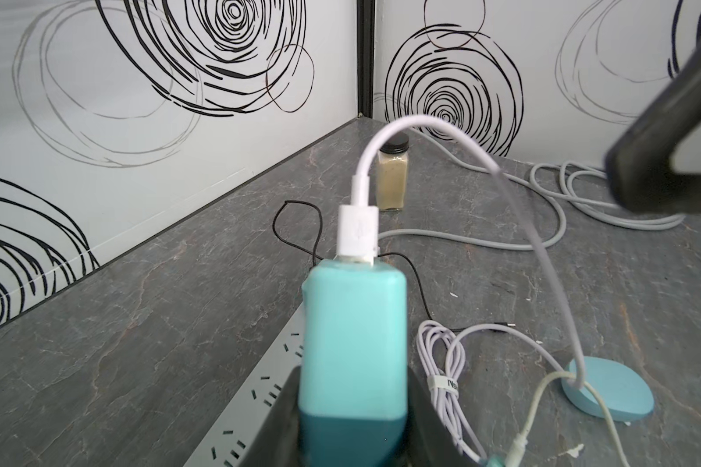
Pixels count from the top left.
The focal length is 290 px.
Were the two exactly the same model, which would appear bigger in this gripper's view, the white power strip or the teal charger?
The teal charger
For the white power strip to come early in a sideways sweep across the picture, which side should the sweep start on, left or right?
Left
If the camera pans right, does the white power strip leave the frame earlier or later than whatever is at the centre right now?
Earlier
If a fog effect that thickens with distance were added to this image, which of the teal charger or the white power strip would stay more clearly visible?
The teal charger
